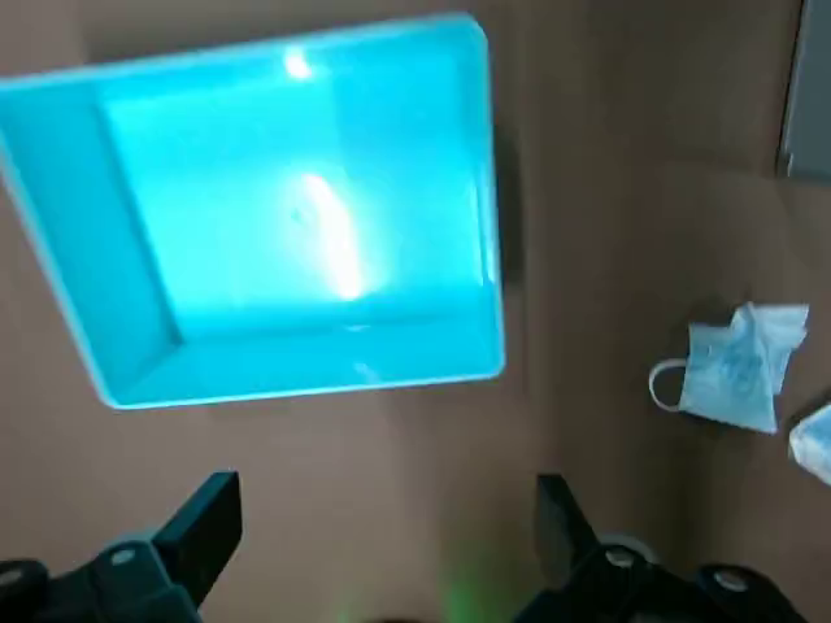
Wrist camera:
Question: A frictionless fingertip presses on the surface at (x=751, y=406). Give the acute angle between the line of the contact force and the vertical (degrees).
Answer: 36°.

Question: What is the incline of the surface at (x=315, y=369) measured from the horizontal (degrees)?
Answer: 85°.

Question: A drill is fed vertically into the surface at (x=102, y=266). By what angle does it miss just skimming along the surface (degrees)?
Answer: 7°.

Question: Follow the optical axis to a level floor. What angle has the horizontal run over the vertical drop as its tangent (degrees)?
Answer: 22°.

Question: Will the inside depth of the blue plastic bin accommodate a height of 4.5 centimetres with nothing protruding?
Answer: Yep.

